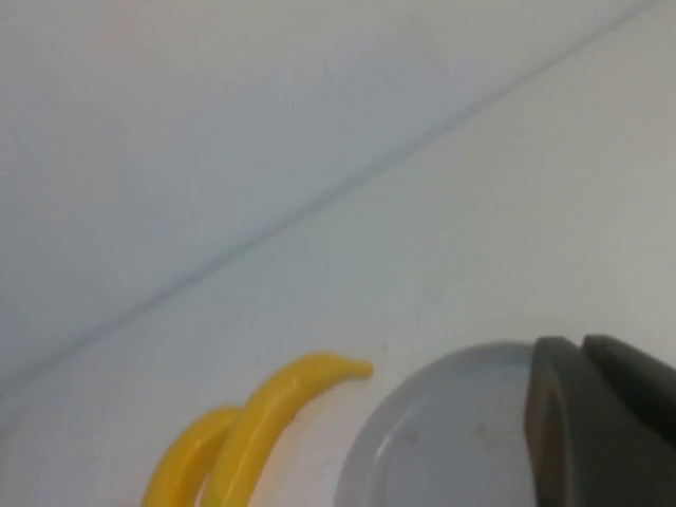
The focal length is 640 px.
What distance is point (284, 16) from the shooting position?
0.701 meters

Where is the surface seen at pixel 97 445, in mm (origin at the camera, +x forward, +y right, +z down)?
(784, -289, 216)

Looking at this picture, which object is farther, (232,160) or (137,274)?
(137,274)

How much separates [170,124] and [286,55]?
0.555 ft

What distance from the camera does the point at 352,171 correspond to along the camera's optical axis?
2.719 ft

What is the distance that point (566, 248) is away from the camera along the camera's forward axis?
49.8 centimetres

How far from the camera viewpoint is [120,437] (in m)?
0.758

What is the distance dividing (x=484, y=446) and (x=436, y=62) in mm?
483

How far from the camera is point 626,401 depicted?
0.302 ft

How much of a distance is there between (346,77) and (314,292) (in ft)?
0.830

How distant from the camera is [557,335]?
17.22 inches

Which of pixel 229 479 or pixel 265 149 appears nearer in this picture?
pixel 229 479

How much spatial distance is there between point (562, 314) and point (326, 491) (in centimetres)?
21.0

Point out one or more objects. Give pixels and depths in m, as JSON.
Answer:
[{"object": "grey plate", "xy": [444, 445], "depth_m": 0.427}, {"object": "bananas", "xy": [285, 408], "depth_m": 0.532}]

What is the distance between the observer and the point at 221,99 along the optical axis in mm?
764

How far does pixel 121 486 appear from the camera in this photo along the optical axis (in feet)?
2.200

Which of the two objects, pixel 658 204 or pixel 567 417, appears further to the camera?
pixel 658 204

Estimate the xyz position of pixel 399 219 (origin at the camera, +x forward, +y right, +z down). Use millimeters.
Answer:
(715, 71, -54)
